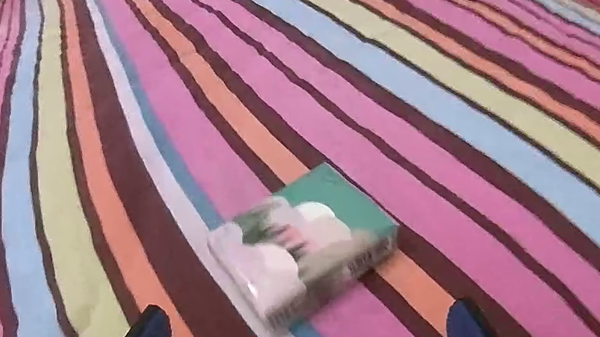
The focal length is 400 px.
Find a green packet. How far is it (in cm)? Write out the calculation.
Location: (316, 235)
Edges: (239, 288), (366, 195)
Size in the image = sqrt((366 - 239)**2 + (288 - 195)**2) = 157 px
Actual size ~ 6.8 cm
Distance from the camera = focal length * actual size / size in the image = 400 * 6.8 / 157 = 17.3 cm
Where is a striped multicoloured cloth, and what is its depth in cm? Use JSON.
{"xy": [562, 175], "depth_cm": 19.5}
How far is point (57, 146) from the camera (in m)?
0.256
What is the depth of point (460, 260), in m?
0.173
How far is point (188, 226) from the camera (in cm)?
20.1
